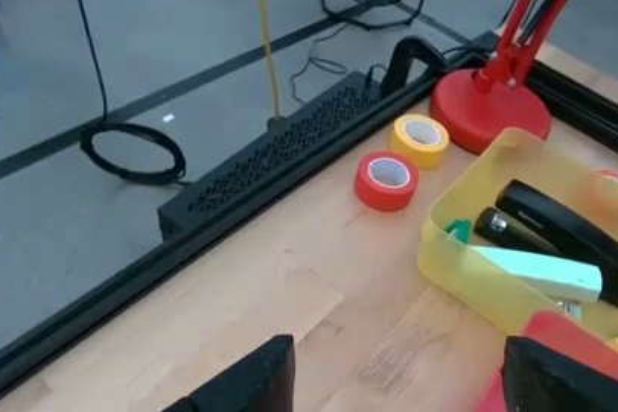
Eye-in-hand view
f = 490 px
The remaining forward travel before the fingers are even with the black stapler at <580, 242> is 13 inches.
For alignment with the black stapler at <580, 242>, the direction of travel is right.
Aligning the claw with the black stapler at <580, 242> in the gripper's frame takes 8 inches right and 3 inches down.
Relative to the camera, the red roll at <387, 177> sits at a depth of 20 inches.
